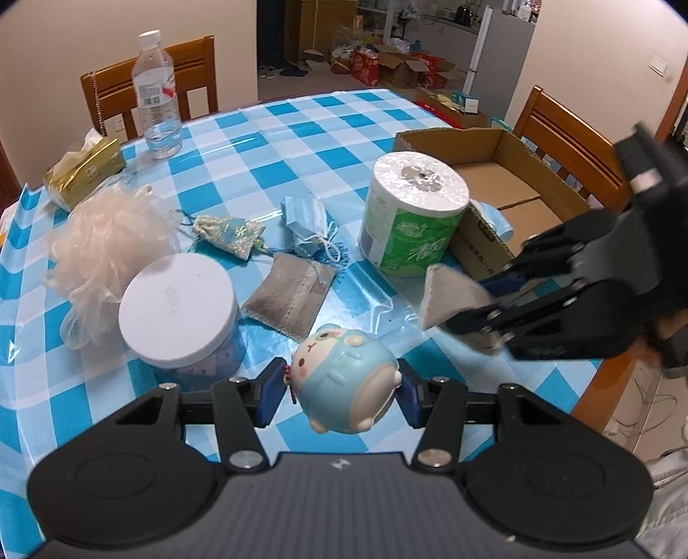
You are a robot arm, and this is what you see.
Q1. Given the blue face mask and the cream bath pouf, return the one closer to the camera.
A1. the cream bath pouf

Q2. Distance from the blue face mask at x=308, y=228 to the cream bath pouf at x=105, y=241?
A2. 198 mm

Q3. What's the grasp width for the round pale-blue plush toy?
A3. 44 mm

